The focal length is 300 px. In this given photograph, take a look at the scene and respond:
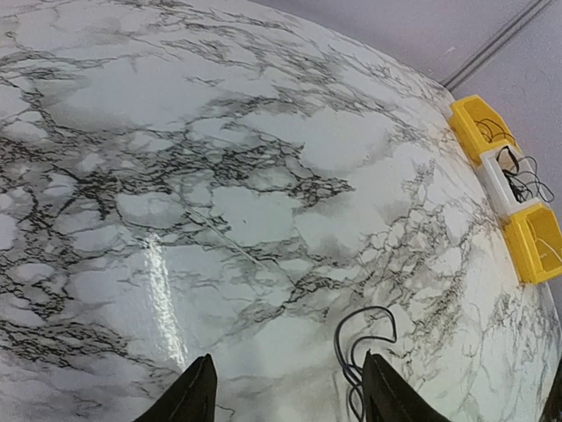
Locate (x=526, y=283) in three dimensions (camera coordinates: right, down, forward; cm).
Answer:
(41.5, 11.5, 38.8)

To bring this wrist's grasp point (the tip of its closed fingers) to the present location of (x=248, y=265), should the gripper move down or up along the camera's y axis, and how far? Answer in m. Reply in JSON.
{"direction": "up", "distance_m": 0.025}

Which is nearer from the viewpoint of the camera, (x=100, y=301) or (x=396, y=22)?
(x=100, y=301)

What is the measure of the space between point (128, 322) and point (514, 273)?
1.649 feet

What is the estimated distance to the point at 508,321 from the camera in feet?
0.986

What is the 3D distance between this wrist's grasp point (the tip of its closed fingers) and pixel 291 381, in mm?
68

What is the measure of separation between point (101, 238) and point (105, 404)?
0.083 metres

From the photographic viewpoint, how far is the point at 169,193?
16.6 cm

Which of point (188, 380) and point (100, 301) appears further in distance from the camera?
point (100, 301)

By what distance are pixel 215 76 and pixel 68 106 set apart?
12.5 centimetres

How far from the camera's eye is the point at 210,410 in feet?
0.272

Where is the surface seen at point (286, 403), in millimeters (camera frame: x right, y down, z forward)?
(0, 102, 141)

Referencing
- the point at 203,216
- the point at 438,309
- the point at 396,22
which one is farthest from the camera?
the point at 396,22

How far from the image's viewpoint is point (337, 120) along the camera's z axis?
11.41 inches

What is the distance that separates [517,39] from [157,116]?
85.0 cm

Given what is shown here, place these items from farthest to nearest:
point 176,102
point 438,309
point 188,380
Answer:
point 438,309 → point 176,102 → point 188,380

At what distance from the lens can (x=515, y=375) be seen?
26.2 cm

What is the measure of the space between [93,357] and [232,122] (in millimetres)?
182

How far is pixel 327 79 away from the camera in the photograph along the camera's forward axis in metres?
0.323

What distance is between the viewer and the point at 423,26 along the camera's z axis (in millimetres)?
493

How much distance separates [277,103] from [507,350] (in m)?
0.390

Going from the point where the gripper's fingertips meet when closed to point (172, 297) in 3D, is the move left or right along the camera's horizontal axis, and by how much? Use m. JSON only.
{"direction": "left", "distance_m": 0.059}

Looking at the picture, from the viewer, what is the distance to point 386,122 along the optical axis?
0.346m

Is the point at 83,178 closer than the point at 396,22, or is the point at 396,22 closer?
the point at 83,178

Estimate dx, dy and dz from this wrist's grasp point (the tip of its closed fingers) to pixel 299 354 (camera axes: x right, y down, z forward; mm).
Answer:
(7, 26, 66)

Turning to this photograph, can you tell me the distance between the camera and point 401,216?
0.879 feet

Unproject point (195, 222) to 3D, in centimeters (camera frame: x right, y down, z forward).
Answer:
(-5.3, 0.3, 16.6)
